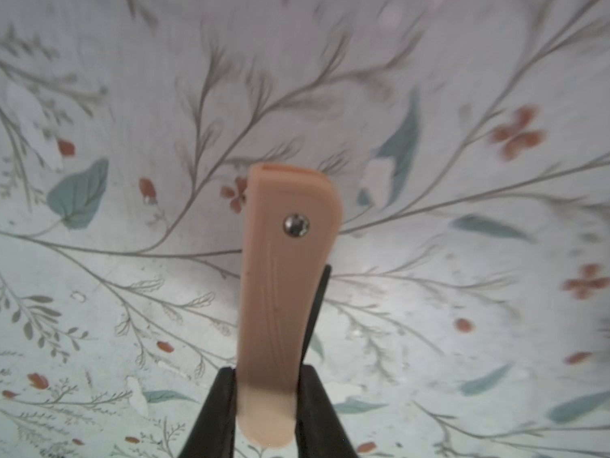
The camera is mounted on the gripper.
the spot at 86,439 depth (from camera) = 5.8 inches
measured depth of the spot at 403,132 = 3.3 inches
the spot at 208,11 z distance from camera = 2.8 inches
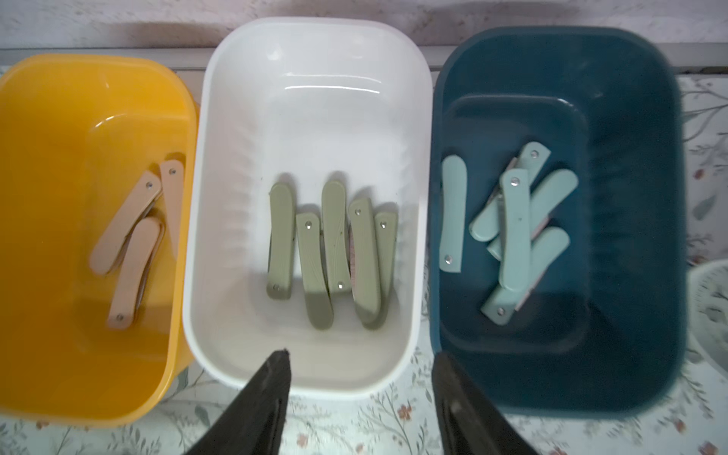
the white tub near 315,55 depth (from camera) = 8.3 inches
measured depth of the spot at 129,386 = 8.0 inches
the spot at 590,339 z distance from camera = 8.5 inches
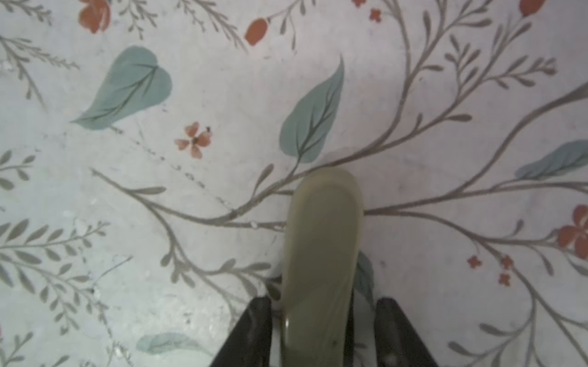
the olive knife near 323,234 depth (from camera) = 3.6 inches
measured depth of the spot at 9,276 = 4.7 inches
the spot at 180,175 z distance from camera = 4.1 inches
